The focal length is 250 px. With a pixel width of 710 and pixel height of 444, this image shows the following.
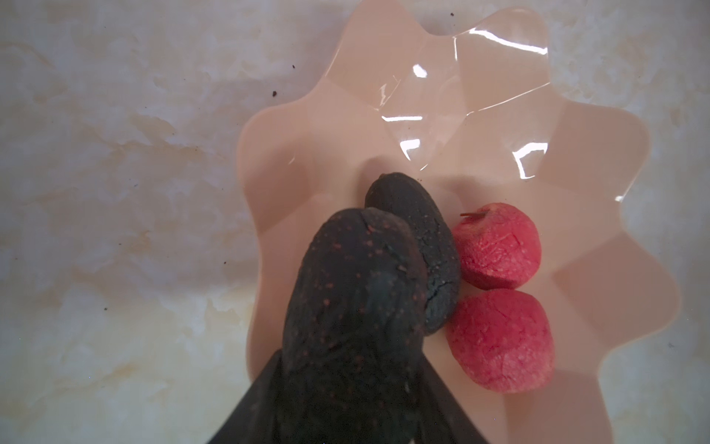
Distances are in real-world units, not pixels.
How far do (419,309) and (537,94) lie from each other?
177 mm

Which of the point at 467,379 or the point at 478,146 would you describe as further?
the point at 478,146

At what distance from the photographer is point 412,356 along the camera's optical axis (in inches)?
2.72

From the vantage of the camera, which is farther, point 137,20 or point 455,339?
point 137,20

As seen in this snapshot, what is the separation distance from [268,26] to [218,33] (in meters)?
0.04

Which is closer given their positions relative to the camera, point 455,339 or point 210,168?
point 455,339

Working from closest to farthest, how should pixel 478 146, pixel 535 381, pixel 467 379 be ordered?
1. pixel 535 381
2. pixel 467 379
3. pixel 478 146

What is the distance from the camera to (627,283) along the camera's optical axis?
0.509 feet

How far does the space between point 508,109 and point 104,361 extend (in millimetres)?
304

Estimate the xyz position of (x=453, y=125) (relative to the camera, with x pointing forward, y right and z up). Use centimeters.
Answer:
(18.5, 7.9, 6.7)

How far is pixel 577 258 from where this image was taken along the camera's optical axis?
172mm

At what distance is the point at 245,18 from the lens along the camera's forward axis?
0.19 meters

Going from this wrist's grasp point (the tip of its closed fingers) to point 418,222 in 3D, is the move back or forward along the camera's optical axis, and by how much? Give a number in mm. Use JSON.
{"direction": "forward", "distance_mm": 46}

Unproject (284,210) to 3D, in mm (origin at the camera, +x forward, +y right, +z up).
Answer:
(135, -34, 5)

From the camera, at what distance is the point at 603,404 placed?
0.14 meters

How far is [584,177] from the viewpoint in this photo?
0.17 metres

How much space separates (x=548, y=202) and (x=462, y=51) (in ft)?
0.39

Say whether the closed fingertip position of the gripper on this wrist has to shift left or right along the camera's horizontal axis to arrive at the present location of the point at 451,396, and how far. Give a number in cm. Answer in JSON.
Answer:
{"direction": "right", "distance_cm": 3.0}

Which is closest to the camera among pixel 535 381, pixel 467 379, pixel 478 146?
pixel 535 381

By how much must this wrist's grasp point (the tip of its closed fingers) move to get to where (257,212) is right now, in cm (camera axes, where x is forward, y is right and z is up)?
(2.6, -4.2, 5.5)

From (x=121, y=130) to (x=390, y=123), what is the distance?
0.18 metres

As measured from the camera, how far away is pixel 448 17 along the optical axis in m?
0.22

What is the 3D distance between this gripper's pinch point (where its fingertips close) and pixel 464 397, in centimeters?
10.6

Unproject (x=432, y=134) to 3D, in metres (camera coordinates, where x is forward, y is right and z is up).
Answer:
(0.185, 0.064, 0.061)

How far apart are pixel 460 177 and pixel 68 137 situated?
27.0cm

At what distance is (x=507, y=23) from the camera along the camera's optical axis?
0.15 m

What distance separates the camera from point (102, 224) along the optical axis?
0.16 meters
